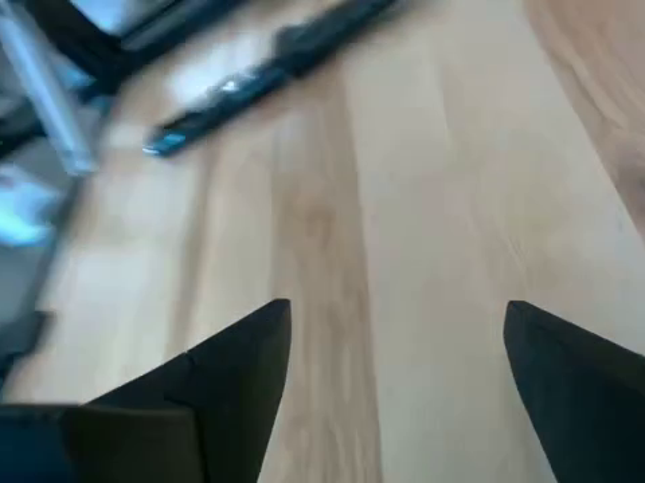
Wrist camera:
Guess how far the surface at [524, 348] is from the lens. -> 9.2 centimeters
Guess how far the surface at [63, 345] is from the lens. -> 25.3 centimeters
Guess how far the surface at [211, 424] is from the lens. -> 6.5 centimeters
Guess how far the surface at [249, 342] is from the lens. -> 8.1 centimeters
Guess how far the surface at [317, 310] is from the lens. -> 16.7 centimeters
